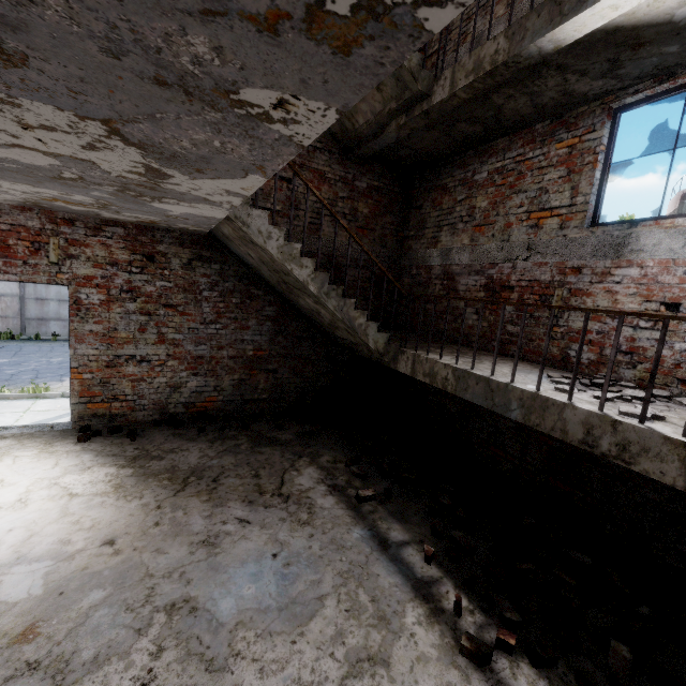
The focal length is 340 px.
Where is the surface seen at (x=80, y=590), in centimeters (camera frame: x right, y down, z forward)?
(-207, 195, 271)

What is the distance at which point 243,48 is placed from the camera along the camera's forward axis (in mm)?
1009

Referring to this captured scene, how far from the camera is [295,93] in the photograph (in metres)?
1.22

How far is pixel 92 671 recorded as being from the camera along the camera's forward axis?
2172mm

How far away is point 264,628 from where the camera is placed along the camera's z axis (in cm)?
255

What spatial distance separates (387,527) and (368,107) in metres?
5.79

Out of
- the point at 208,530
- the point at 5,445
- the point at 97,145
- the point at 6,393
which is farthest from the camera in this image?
the point at 6,393

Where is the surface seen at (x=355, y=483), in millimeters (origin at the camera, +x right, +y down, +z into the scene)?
(165, 1889, 4598)

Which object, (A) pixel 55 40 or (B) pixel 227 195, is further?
(B) pixel 227 195

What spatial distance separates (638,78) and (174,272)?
6443 mm

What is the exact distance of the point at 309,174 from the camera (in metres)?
6.27

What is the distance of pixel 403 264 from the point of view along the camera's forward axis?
7.44 meters

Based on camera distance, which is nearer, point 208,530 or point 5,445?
point 208,530

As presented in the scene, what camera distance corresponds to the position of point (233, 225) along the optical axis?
4.29 m

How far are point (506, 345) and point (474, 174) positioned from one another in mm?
2962

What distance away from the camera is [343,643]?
250cm

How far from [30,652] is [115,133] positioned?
3.25 meters

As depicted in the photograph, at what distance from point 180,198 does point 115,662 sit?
138 inches

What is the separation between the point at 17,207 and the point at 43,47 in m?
4.92

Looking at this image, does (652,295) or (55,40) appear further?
(652,295)

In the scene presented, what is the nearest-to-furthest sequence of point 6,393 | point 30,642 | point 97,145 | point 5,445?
point 97,145, point 30,642, point 5,445, point 6,393

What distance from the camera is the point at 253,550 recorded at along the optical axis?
3283 millimetres

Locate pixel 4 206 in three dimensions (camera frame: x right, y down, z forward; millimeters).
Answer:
(-4456, -1801, 4520)
